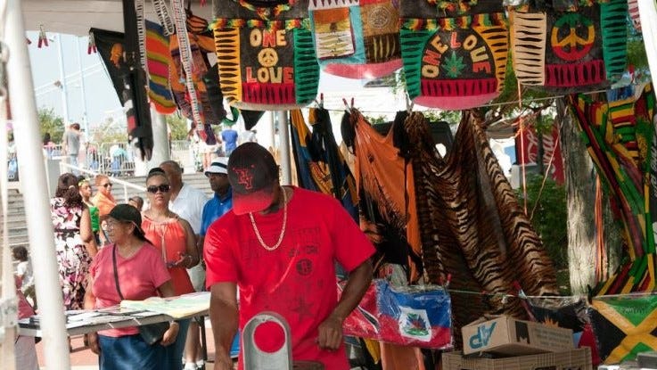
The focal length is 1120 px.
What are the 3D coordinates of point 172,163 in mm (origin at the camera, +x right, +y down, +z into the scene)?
(-1280, -176, 9172)

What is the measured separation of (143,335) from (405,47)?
2249 millimetres

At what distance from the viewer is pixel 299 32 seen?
259 inches

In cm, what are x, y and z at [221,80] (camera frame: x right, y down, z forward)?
(-63, -62, 661)

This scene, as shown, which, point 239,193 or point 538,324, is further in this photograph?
point 538,324

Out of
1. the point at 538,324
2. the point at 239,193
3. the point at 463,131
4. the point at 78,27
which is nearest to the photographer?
the point at 239,193

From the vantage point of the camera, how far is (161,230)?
26.4ft

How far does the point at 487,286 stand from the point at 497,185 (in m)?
0.65

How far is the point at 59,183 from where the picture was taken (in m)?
10.1

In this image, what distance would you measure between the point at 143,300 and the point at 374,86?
6.68 m

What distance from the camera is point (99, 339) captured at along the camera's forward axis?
6.67 m

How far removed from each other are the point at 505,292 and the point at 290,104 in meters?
1.82

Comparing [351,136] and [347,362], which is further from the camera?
[351,136]

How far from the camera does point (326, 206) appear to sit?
473cm

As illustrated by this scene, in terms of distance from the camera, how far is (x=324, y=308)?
4652 mm

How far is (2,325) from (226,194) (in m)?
5.47

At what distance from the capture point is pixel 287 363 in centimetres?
363

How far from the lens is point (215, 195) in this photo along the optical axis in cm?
853

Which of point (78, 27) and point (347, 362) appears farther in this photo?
point (78, 27)

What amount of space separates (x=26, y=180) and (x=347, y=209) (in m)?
4.25

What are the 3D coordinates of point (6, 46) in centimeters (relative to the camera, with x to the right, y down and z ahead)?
(-85, -37, 296)

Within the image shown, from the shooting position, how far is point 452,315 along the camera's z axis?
23.6 feet

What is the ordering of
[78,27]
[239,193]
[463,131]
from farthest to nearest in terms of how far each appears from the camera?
1. [78,27]
2. [463,131]
3. [239,193]
